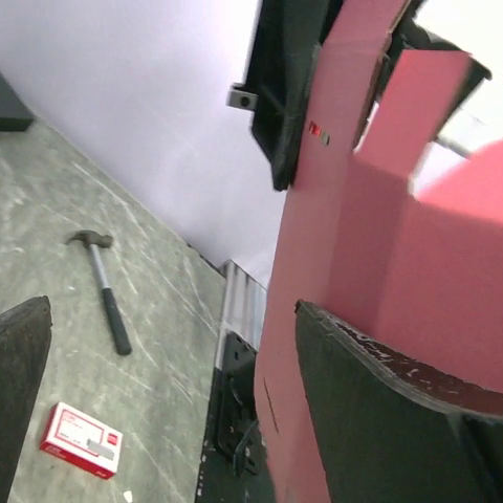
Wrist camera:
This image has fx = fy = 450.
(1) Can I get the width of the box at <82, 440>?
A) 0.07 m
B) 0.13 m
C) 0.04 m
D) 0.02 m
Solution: C) 0.04 m
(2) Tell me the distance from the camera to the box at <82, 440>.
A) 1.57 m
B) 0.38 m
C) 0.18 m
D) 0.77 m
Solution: B) 0.38 m
